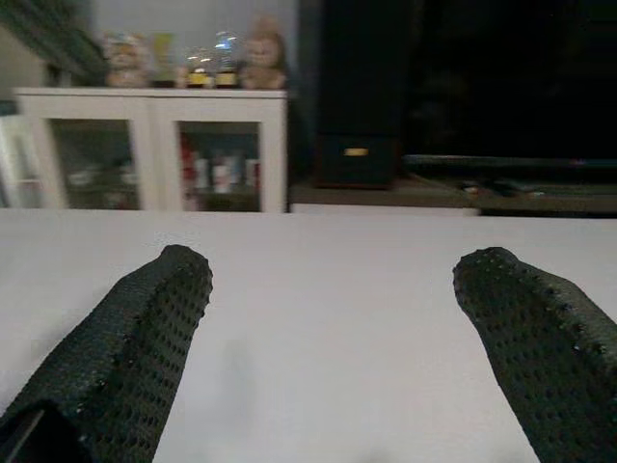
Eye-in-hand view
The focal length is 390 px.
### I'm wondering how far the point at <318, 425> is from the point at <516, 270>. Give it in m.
Approx. 0.20 m

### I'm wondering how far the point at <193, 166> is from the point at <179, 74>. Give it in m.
Approx. 0.31 m

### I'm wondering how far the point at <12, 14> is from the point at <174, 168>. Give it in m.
Approx. 0.69 m

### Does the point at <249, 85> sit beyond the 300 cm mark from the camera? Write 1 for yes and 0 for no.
0

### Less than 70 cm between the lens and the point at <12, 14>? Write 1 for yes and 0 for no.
0

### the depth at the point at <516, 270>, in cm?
Approx. 8 cm

